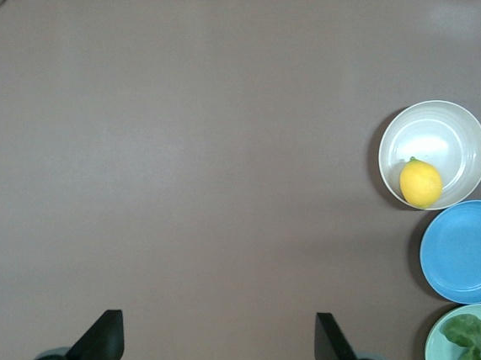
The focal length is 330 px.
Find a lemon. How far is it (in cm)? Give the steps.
Position in the image: (421, 183)
Opposite edges: (400, 174), (440, 193)
Span in pixels = sqrt((440 - 400)^2 + (193 - 174)^2) = 44 px
Real span ≈ 7.5 cm
Depth = focal length * real span / span in pixels = 330 * 7.5 / 44 = 56.2 cm
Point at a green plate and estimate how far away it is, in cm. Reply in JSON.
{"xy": [438, 359], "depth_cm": 63.4}
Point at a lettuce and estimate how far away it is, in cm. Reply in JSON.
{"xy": [471, 344], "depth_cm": 61.2}
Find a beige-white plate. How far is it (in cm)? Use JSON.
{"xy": [440, 135], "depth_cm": 60.1}
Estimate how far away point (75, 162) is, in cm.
61.7
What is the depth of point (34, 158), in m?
0.62
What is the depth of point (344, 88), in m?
0.60
